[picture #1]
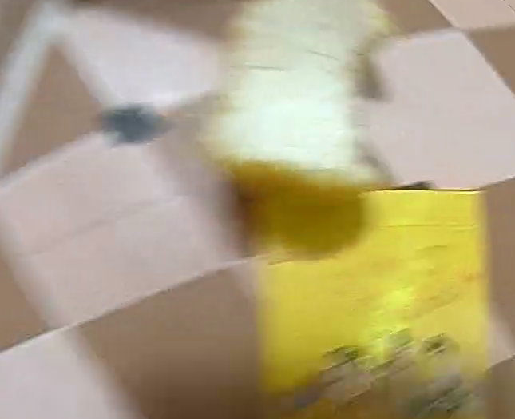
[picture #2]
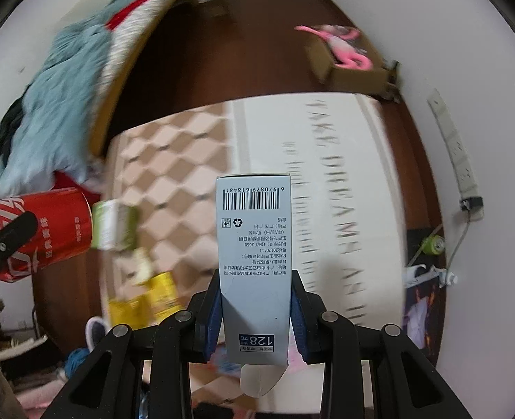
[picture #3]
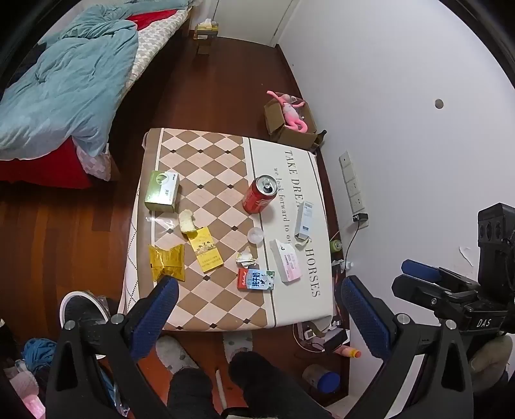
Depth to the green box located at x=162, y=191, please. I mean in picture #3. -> Approx. 41.1 cm.
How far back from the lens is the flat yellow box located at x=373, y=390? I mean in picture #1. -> Approx. 10.9 cm.
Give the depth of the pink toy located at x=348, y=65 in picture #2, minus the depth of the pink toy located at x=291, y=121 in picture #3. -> -47.5 cm.
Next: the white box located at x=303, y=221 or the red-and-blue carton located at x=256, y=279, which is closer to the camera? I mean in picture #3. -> The red-and-blue carton.
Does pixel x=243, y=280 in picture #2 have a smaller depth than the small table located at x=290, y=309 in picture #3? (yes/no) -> Yes.
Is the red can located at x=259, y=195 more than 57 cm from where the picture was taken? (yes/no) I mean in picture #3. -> No.
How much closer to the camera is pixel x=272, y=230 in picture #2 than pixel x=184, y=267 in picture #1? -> 3.1 cm.
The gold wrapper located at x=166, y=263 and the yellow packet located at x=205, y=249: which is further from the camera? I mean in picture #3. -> The yellow packet.
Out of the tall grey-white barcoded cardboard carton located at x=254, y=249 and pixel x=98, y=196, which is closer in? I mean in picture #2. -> The tall grey-white barcoded cardboard carton located at x=254, y=249.
